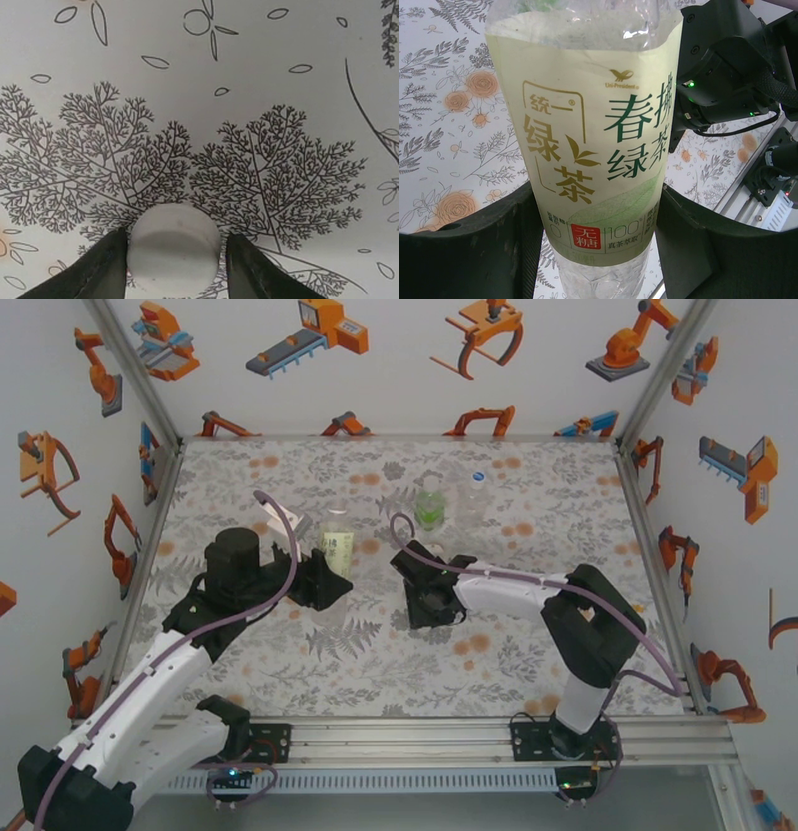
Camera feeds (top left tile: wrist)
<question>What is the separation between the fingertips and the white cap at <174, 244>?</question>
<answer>0.8 centimetres</answer>
